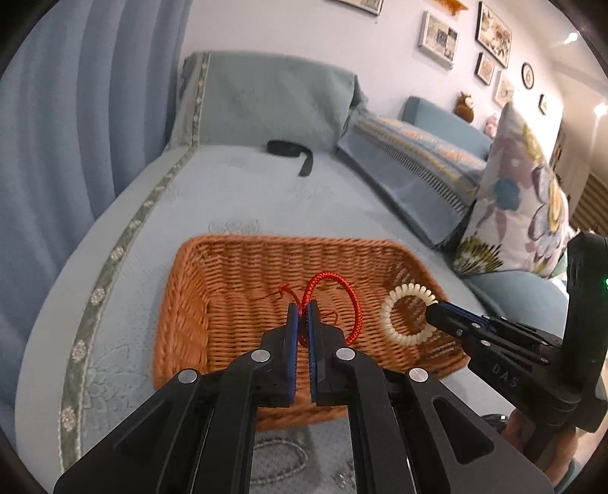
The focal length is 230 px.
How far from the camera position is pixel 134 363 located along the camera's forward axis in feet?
0.554

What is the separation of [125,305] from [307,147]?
93.7 cm

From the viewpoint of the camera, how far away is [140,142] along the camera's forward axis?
0.562 m

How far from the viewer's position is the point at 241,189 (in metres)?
0.511

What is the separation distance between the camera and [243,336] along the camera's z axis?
0.213 m

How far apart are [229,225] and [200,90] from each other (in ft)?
2.591

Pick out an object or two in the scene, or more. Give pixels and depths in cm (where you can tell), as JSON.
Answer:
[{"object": "black strap", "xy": [288, 150], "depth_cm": 85.2}, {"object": "pale blue sofa seat", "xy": [265, 198], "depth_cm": 49.5}, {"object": "red cord bracelet", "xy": [334, 300]}, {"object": "wicker basket", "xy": [197, 304], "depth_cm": 21.2}]

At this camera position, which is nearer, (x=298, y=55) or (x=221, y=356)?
(x=221, y=356)

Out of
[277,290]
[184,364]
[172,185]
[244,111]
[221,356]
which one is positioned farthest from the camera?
[244,111]

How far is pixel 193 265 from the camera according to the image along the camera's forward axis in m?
0.222

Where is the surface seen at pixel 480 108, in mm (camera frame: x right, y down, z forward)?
(1330, -1079, 1128)

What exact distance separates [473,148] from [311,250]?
1.659 m

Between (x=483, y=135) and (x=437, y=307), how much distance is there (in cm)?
177.6

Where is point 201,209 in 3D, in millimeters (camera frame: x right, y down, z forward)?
(-196, -80, 411)

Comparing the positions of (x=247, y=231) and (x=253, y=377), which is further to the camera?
(x=247, y=231)

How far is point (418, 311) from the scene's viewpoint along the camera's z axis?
25.9 centimetres

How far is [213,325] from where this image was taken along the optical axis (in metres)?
0.218

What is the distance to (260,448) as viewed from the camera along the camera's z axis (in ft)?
0.463
